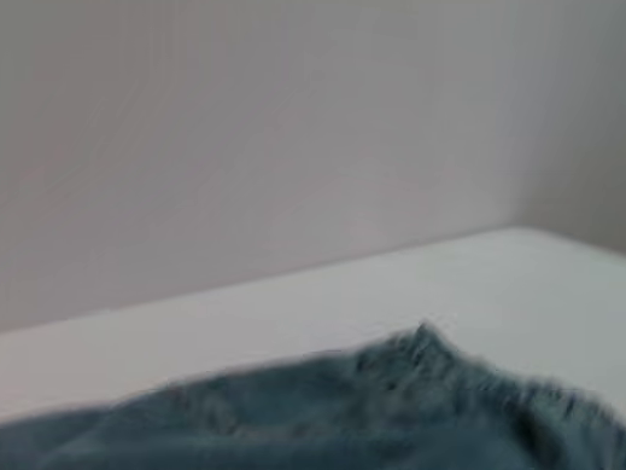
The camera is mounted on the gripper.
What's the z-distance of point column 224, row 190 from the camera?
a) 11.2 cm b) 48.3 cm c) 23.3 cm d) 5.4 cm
b
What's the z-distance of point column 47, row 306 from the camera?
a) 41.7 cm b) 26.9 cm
a
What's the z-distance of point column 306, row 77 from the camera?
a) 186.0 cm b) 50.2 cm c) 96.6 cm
b
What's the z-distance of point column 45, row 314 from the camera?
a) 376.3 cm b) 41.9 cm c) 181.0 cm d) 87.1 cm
b
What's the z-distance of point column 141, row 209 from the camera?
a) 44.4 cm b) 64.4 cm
a
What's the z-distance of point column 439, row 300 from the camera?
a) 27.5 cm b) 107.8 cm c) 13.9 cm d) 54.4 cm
d
